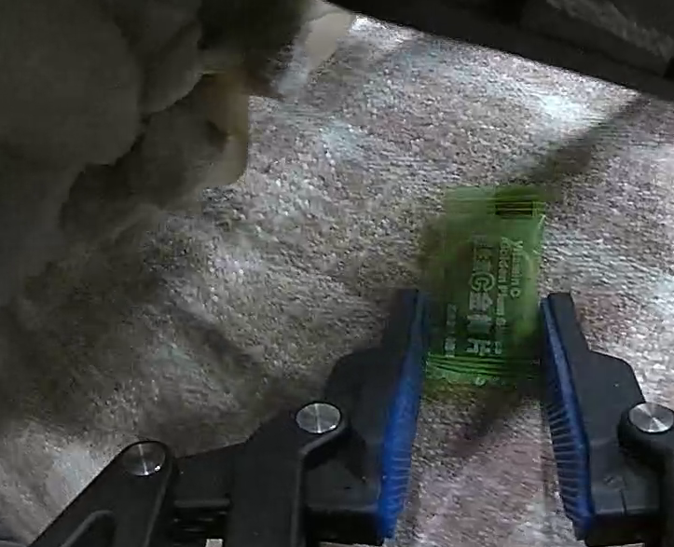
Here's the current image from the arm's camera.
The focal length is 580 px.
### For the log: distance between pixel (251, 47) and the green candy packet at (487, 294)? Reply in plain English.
Approximately 70 mm.

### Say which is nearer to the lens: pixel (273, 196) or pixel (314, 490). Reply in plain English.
The closer one is pixel (314, 490).

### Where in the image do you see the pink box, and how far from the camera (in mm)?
No pink box in view, so I can't say.

